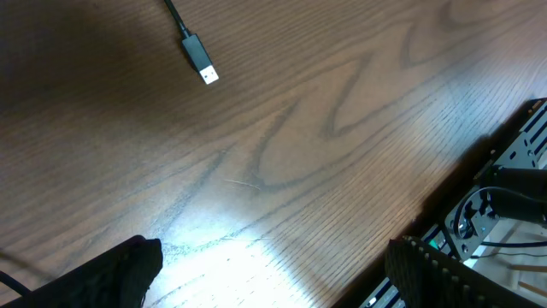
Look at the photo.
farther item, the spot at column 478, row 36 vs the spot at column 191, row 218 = spot at column 478, row 36
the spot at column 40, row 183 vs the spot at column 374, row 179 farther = spot at column 374, row 179
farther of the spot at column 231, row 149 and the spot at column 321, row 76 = spot at column 321, row 76
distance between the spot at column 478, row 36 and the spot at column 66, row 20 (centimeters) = 49
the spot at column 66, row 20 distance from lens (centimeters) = 20
